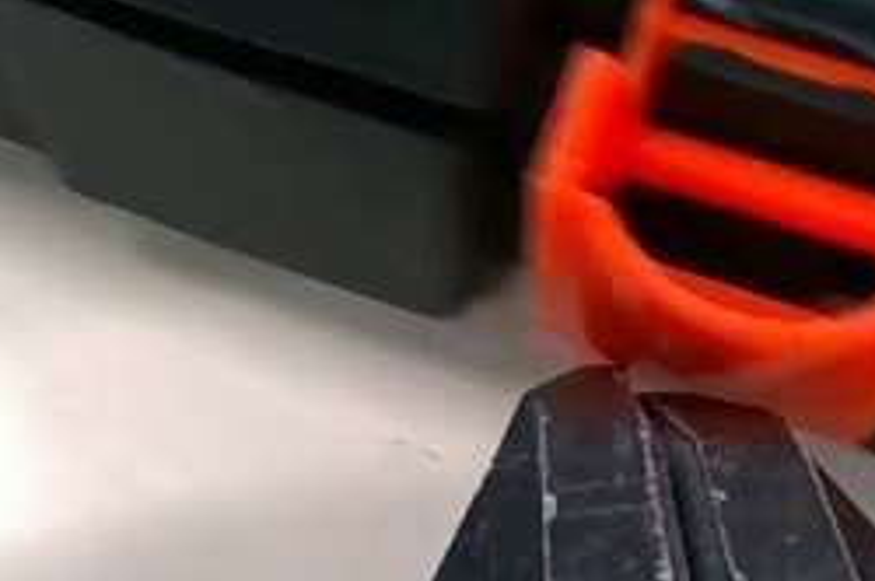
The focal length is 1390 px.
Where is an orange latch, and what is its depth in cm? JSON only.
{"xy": [831, 362], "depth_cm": 8.4}
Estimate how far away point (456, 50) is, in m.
0.090
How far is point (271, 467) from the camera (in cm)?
11.7
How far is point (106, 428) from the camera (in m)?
0.118
